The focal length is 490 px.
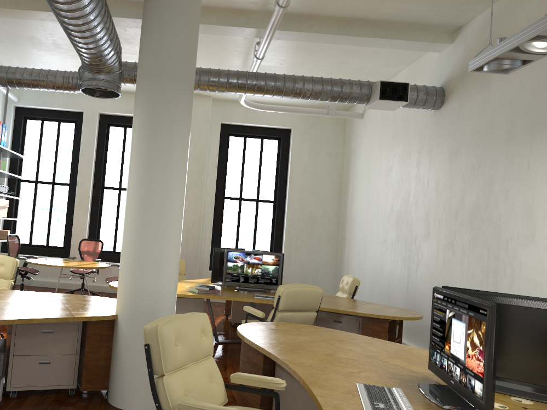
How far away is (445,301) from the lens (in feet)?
9.79

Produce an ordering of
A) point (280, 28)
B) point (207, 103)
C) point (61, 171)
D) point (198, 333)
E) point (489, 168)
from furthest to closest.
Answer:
1. point (61, 171)
2. point (207, 103)
3. point (280, 28)
4. point (489, 168)
5. point (198, 333)

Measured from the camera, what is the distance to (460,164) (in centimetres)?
665

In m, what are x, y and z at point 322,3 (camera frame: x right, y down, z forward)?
(0.58, -2.49, 6.24)

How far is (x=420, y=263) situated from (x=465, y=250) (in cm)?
109

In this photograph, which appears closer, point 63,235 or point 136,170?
point 136,170

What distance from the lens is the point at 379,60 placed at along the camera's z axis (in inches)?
321

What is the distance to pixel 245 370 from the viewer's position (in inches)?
153

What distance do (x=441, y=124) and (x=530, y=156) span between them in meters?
1.90

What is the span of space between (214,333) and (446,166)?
381 centimetres

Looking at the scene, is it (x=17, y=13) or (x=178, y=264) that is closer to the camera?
(x=178, y=264)

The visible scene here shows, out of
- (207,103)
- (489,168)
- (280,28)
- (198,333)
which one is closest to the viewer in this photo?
(198,333)

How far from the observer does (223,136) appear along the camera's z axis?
1092 cm

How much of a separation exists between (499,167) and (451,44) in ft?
6.98

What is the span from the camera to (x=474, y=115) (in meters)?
6.45

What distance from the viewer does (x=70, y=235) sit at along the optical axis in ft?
33.4

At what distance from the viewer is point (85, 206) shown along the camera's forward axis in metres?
10.1

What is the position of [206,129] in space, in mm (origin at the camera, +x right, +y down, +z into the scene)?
(-1438, -1637, 10439)

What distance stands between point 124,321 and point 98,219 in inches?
280

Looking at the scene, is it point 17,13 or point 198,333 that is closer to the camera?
point 198,333

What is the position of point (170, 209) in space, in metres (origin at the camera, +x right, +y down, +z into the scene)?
(-0.86, 0.04, 3.98)

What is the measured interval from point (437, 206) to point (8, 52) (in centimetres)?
751

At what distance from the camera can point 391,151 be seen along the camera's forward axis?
28.6 feet
